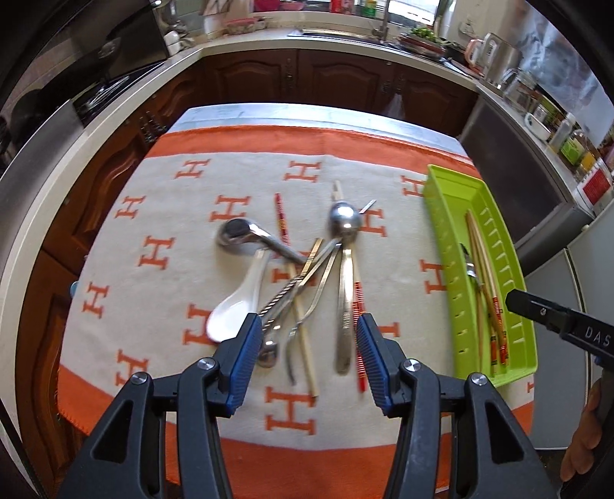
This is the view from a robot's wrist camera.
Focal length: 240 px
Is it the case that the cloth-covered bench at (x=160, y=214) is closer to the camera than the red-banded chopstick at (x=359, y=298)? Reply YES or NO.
NO.
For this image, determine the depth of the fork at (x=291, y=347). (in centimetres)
21.1 centimetres.
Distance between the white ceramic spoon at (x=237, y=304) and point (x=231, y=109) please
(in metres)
0.436 metres.
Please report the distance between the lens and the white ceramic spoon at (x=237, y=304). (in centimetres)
22.2 centimetres.
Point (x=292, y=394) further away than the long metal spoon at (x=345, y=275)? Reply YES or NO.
NO.
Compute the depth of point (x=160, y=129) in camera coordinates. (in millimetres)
483 millimetres.
